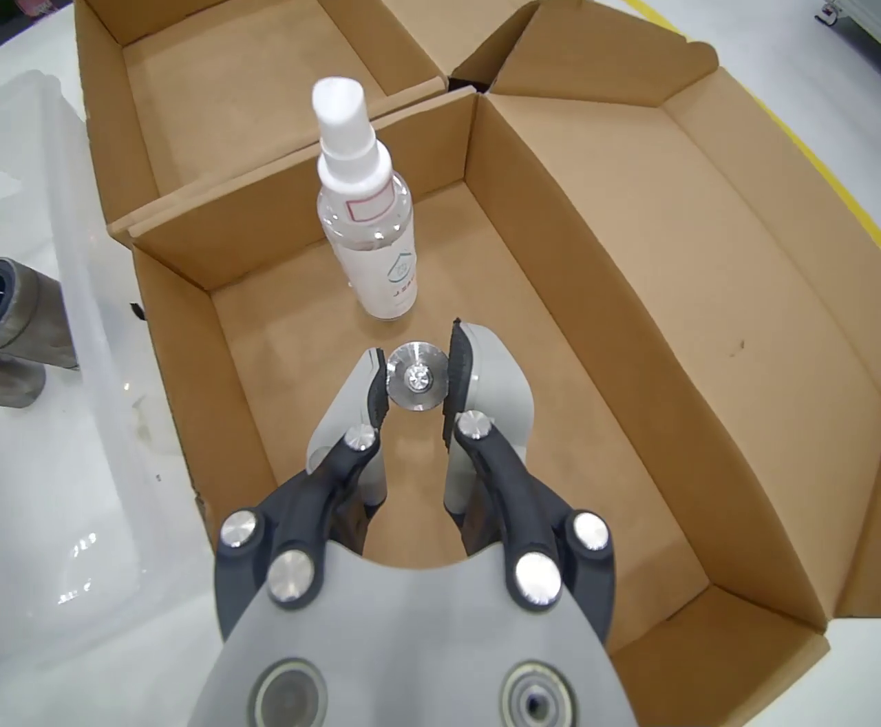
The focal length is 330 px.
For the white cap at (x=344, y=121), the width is 1.6 cm.
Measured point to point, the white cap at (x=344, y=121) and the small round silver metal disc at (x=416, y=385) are 9.1 cm apart.
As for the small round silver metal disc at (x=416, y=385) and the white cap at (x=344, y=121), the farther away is the small round silver metal disc.
